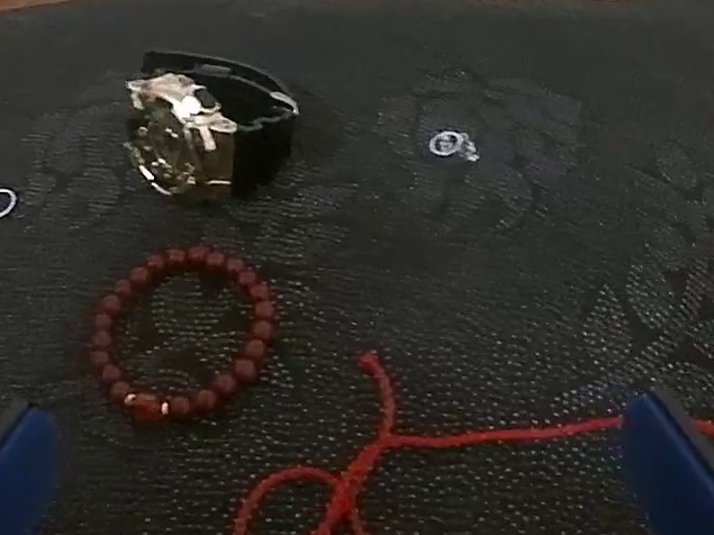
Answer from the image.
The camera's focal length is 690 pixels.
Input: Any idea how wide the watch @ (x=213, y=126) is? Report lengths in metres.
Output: Approx. 0.062 metres
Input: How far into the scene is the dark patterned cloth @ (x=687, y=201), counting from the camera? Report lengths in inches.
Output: Approx. 9.9 inches
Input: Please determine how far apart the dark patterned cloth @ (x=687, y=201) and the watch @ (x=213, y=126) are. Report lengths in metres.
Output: Approx. 0.184 metres
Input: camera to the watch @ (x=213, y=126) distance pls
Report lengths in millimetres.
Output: Approx. 237 millimetres
